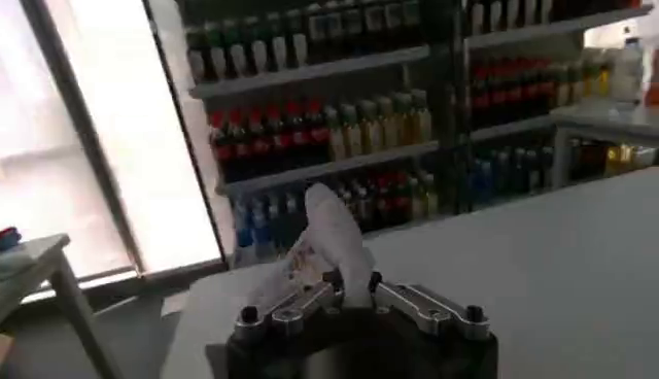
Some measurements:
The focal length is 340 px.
**Would you say point (110, 320) is behind point (143, 18), depth-wise, from the camera's view?**
yes

**point (152, 183) further from lens than point (553, 27)**
yes

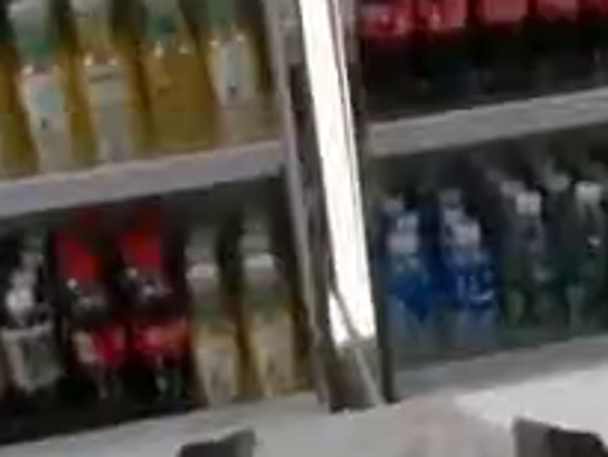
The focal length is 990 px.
**Would you say point (564, 132) is behind point (131, 63), depth-wise, from the camera's view?**
yes

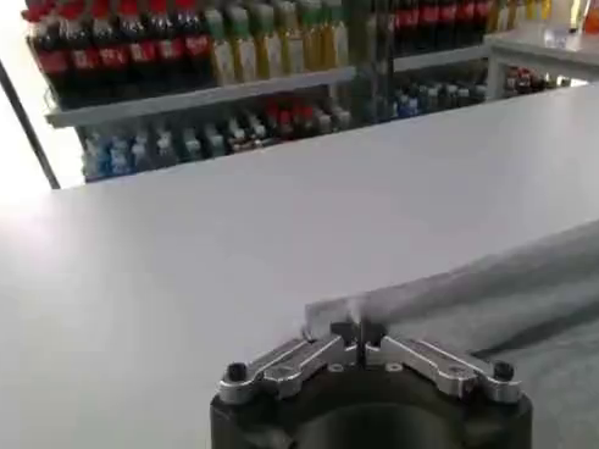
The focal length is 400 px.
**Would you say point (334, 61) is behind point (408, 75), depth-wise, from the camera's view?**
no

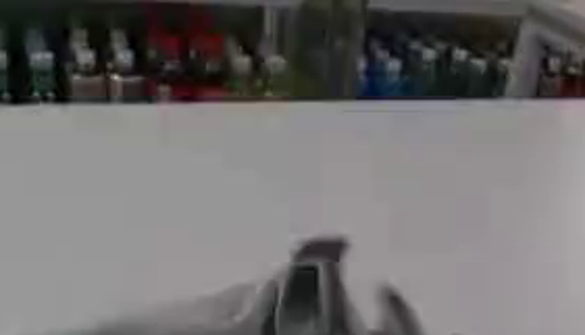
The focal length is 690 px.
**Would you say point (344, 263) is behind point (561, 53), depth-wise, from the camera's view?**
no

